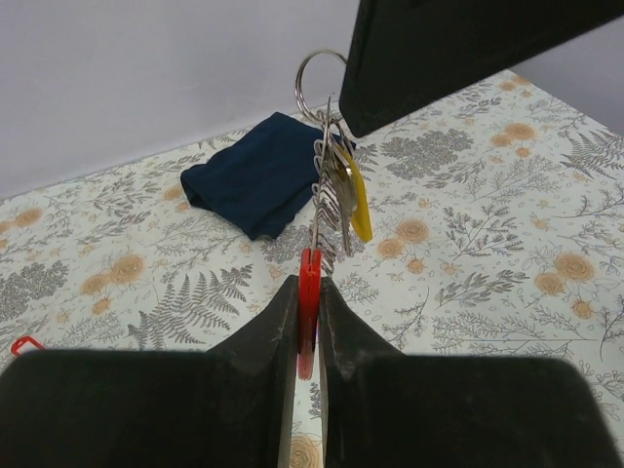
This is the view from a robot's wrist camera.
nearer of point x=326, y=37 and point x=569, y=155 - point x=569, y=155
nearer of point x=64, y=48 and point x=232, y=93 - point x=64, y=48
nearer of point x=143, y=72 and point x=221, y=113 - point x=143, y=72
